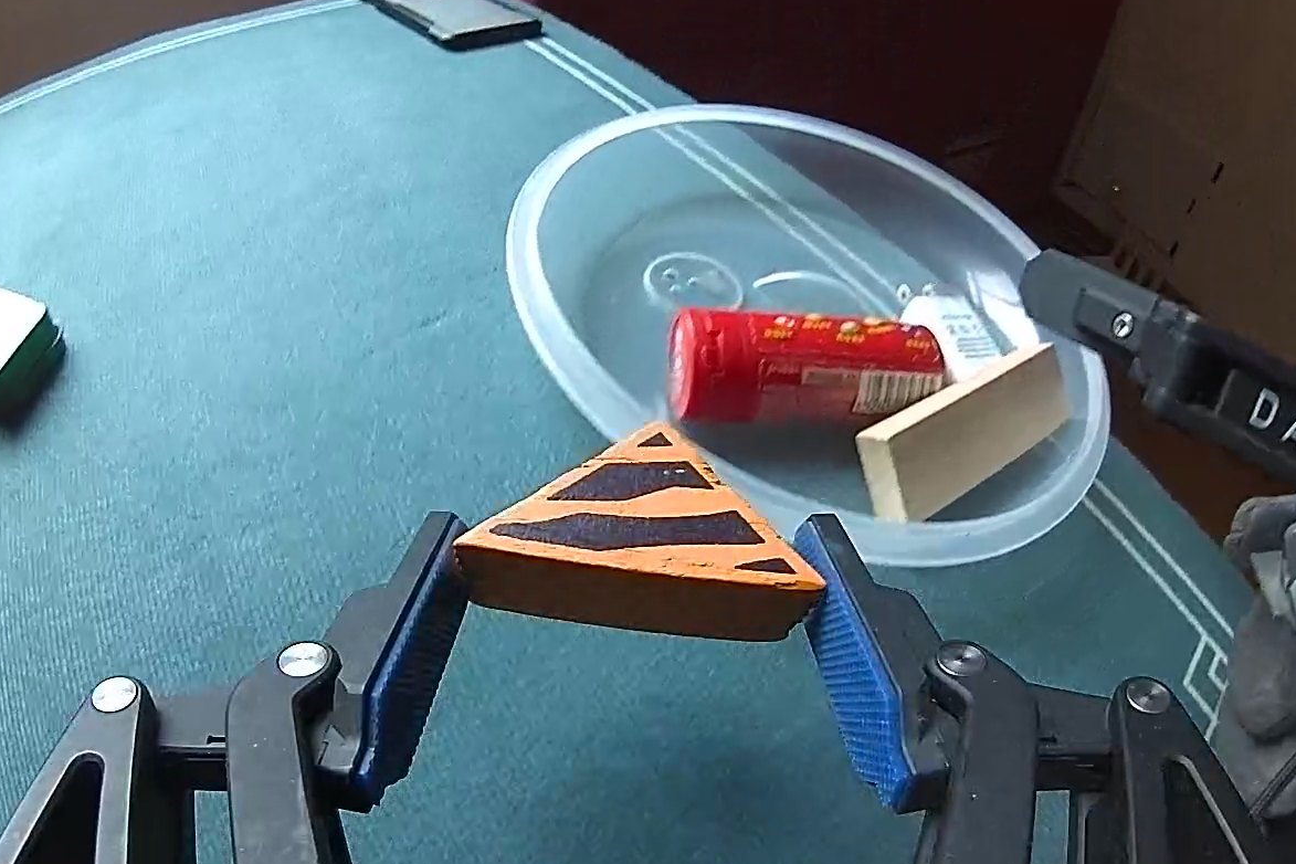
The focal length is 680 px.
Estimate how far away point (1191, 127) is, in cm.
126.0
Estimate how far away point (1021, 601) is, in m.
0.180
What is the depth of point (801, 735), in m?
0.147
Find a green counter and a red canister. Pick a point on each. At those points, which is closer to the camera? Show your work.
Green counter: pixel (208, 284), depth ≈ 22.5 cm
Red canister: pixel (804, 361), depth ≈ 19.9 cm
Compare the depths: 19.9 < 22.5
Answer: red canister
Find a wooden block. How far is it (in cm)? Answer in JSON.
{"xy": [965, 444], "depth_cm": 19.1}
